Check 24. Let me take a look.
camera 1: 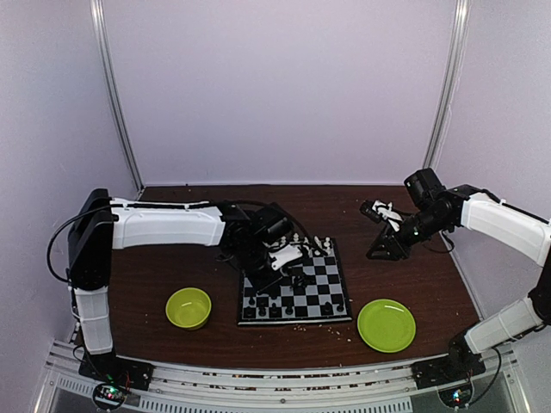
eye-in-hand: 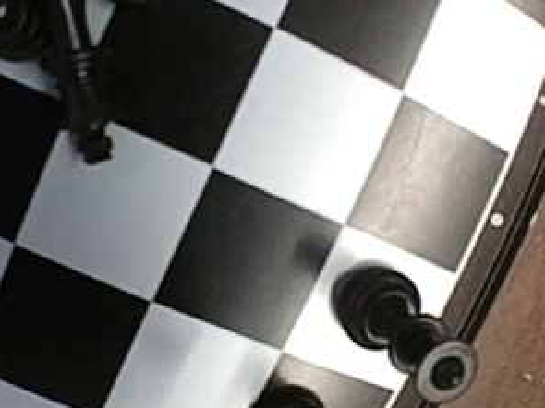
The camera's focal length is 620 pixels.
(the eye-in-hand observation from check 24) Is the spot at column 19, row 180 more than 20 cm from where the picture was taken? No.
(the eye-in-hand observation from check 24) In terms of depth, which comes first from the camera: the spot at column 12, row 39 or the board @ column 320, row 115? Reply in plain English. The nearer to the camera, of the spot at column 12, row 39 and the board @ column 320, row 115, is the spot at column 12, row 39.
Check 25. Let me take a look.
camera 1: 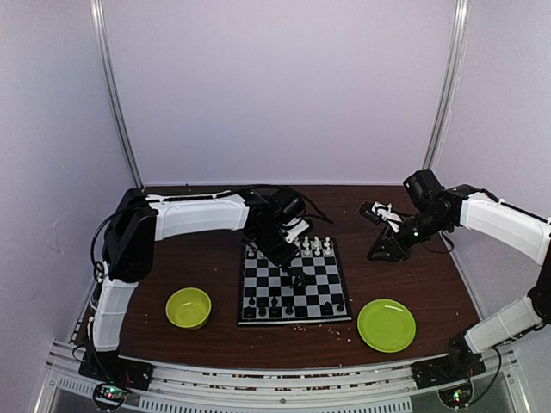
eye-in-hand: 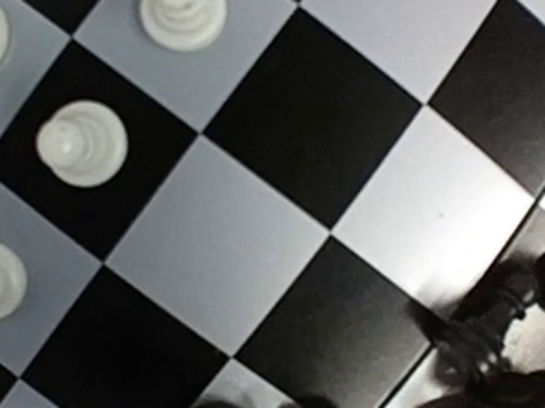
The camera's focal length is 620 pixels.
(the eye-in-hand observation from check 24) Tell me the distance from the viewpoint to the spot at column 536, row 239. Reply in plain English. The scene depth at the spot at column 536, row 239 is 16.6 cm.
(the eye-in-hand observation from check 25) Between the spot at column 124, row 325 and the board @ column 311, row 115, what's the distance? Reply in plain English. A string stretched from the spot at column 124, row 325 to the board @ column 311, row 115 would measure 5.5 cm.
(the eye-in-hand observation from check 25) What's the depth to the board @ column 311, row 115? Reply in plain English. Seen from the camera, the board @ column 311, row 115 lies at a depth of 11.8 cm.
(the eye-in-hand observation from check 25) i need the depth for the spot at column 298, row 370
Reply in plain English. Along the camera's viewing axis, the spot at column 298, row 370 is 12.3 cm out.
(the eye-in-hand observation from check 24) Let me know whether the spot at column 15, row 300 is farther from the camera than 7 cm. Yes.
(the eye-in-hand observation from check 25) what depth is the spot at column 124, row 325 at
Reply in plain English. Measured from the camera, the spot at column 124, row 325 is 11.9 cm away.
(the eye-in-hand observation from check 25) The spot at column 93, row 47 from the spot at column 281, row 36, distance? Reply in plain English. distance from the spot at column 93, row 47 to the spot at column 281, row 36 is roughly 3.6 cm
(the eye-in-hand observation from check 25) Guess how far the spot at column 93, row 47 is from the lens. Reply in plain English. The range from the camera to the spot at column 93, row 47 is 11.3 cm.
